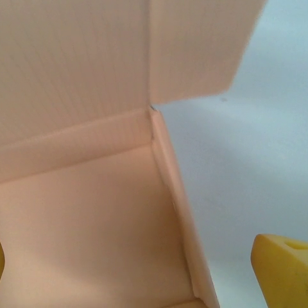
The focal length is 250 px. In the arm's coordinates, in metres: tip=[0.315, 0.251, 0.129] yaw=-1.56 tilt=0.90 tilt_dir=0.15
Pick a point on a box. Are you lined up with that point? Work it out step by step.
Box: pixel (77, 212)
Spot straight below the gripper: (151, 258)
Gap right in the picture ≈ -0.061 m
Gap up in the picture ≈ 0.038 m
Picture right, in the arm's axes = (cos(yaw), sin(yaw)) = (cos(-1.56), sin(-1.56)) = (0.011, -1.000)
Picture up, in the arm's axes = (-sin(yaw), cos(yaw)) = (1.000, 0.011)
Move = gap right × picture right + gap up × picture up = -0.061 × (0.011, -1.000) + 0.038 × (1.000, 0.011) = (0.037, 0.061) m
New position = tip + move = (0.315, 0.251) + (0.037, 0.061) = (0.352, 0.312) m
Distance to move = √(0.037² + 0.061²) = 0.071 m
Lined up (within 0.02 m)? 0.071 ≥ 0.02, so no
